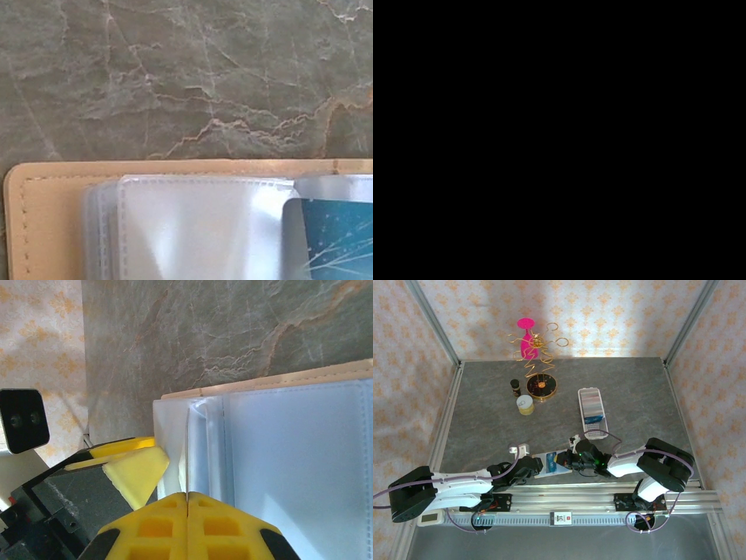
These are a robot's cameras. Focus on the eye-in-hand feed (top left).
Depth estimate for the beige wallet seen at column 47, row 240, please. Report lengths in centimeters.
9.3

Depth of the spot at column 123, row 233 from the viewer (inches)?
3.5

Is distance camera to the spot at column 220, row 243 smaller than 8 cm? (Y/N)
N

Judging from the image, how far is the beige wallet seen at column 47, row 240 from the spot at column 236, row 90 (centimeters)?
6.9

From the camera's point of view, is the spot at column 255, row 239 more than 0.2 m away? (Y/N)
N

